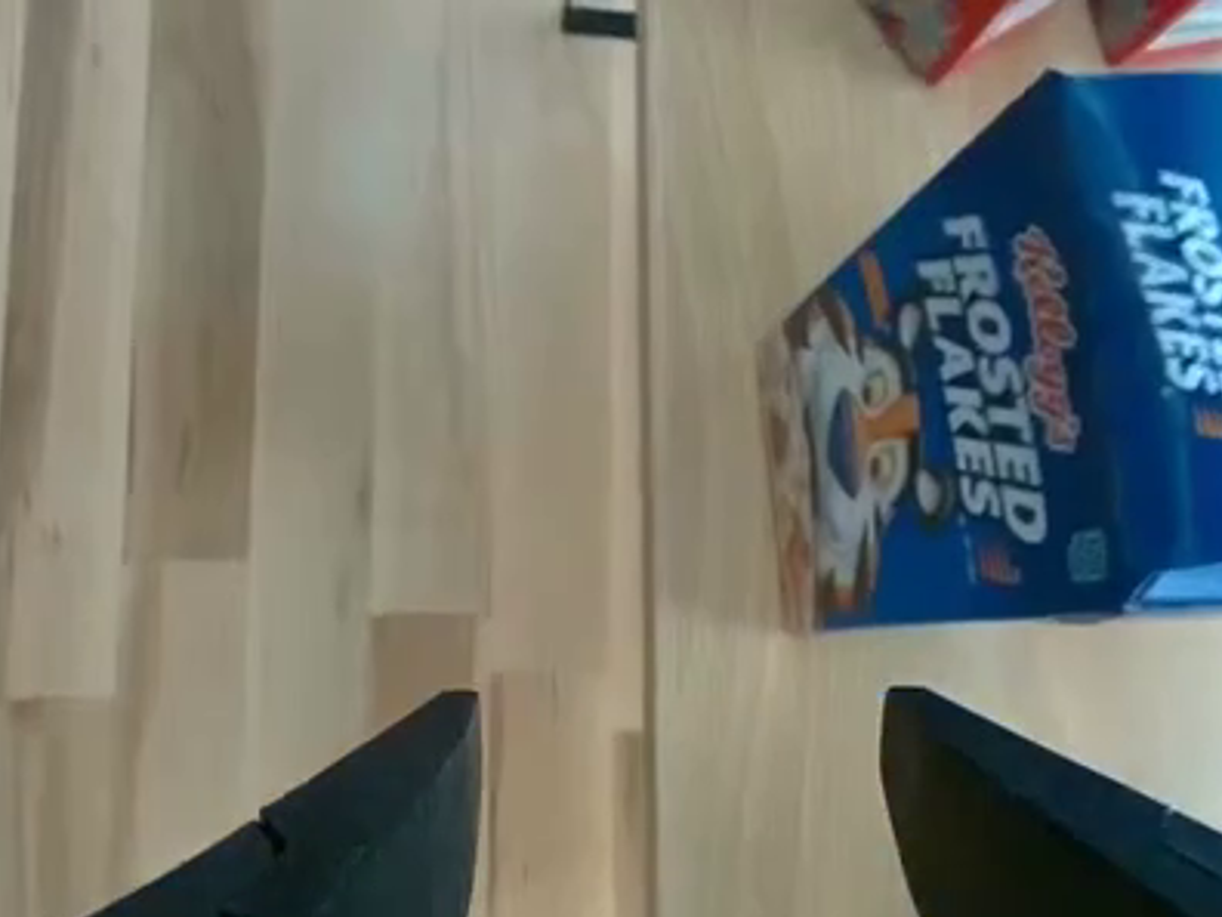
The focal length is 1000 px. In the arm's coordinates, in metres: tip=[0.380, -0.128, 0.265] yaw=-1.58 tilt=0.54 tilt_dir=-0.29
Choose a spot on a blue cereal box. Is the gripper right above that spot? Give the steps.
Blue cereal box: at (1069, 443)
Where the gripper would land: (507, 719)
Offset right in the image ≈ 0.058 m
Offset up in the image ≈ 0.039 m
Image right, in the arm's axes = (cos(yaw), sin(yaw)) = (cos(-1.58), sin(-1.58)) = (-0.009, -1.000)
Image up, in the arm's axes = (-sin(yaw), cos(yaw)) = (1.000, -0.009)
Move = offset right · image right + offset up · image up = 0.058 · (-0.009, -1.000) + 0.039 · (1.000, -0.009) = (0.038, -0.058) m
Target = tip + move = (0.380, -0.128) + (0.038, -0.058) = (0.418, -0.186) m
Length of the move = √(0.038² + (-0.058)²) = 0.069 m
Lined up (within 0.02 m)? 0.069 ≥ 0.02, so no
